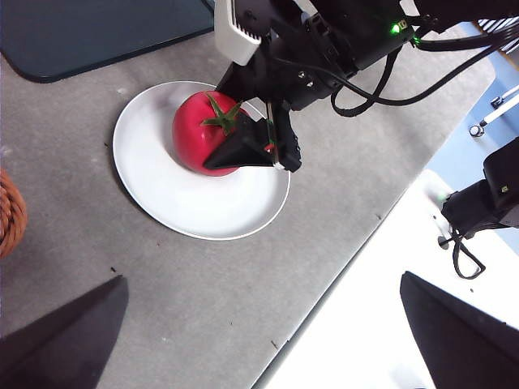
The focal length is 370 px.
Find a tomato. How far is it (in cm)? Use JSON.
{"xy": [203, 126], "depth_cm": 33.8}
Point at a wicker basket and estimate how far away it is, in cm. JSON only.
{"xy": [13, 210], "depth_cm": 24.1}
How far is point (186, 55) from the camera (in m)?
0.452
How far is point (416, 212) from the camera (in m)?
0.512
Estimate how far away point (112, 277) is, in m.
0.309
